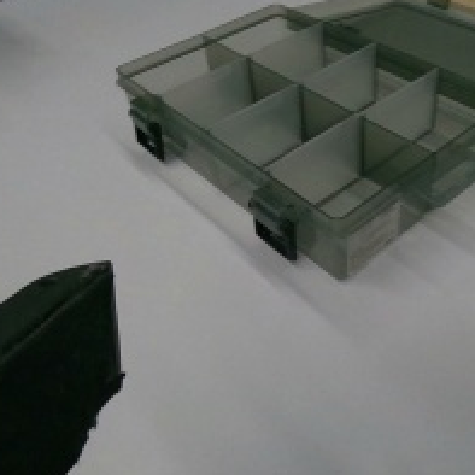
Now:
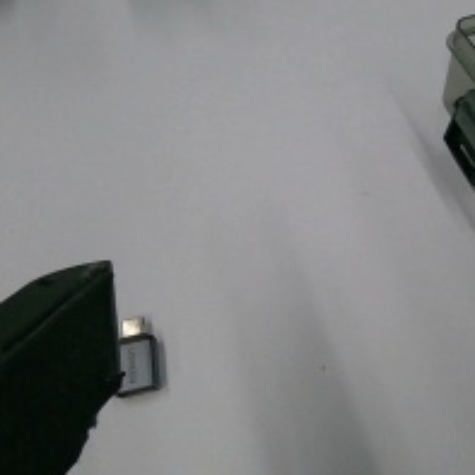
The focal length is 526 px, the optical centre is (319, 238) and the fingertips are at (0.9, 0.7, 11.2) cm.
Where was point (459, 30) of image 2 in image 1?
[121, 74]
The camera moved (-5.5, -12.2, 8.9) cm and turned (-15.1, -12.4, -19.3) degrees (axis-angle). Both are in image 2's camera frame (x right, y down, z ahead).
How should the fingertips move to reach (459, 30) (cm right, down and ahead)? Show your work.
Same point in image 1: (121, 74)
Lens distortion: small
Corrected for the turn = (121, 74) rotated by (15.1, 12.4, 19.3) degrees = (317, -127)
Disparity in y = -127 - 30 = -157 px
Pixels from centre = -127 - 238 = -365 px
Depth = (focal length * move down - pixels from centre * move ahead) / disparity = (526 * (-12.2) - (-365) * 8.9) / (-157) = (-6417.2 - (-3248.5)) / (-157) = -3168.7 / (-157) = 20.2 cm
Right of the camera = (x - centre x) * depth / focal length = (459 - 319) * 20.2 / 526 = 5.4 cm
Down from the camera = (y - centre y) * depth / focal length = (30 - 238) * 20.2 / 526 = -8.0 cm
From the fingertips = (right, down, depth) - fingertips = (5.4, -8.0, 20.2) - (0.9, 0.7, 11.2) = (4.5, -8.7, 9.0) cm
Would closing now pinch that exact spot? no
